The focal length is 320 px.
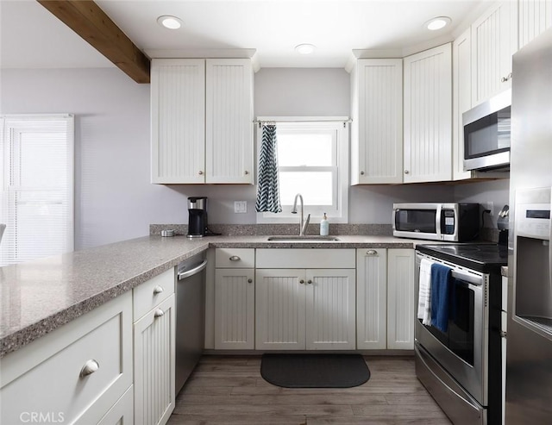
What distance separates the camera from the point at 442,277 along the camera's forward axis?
65.0 inches

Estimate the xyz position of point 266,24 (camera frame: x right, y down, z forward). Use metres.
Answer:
(-0.06, -1.31, 2.20)

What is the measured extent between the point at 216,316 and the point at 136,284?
1.30 metres

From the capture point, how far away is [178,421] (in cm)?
167

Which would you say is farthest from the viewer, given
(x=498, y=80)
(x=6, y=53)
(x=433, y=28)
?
(x=6, y=53)

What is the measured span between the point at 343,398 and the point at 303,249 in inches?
38.3

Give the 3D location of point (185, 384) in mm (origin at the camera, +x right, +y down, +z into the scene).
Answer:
(-572, 1095, 2008)

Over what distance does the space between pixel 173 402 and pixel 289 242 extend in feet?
3.96

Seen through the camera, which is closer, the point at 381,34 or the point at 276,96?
the point at 381,34

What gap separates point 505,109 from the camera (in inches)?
67.1

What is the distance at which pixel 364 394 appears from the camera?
1.92 m

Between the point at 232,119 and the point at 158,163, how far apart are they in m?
0.71

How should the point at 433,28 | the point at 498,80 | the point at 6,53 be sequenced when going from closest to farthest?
the point at 498,80, the point at 433,28, the point at 6,53

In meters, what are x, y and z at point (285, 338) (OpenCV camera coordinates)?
(0.07, 0.94, 2.35)

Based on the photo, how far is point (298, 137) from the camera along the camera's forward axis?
9.72 feet

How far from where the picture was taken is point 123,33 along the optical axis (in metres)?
2.30

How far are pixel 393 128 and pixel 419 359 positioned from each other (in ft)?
5.65

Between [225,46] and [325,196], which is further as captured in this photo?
[325,196]

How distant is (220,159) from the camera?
262 cm

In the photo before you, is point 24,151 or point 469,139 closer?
point 469,139

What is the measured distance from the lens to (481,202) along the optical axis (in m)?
2.47

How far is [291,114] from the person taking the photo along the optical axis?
9.54 feet

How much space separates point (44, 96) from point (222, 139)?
1798mm
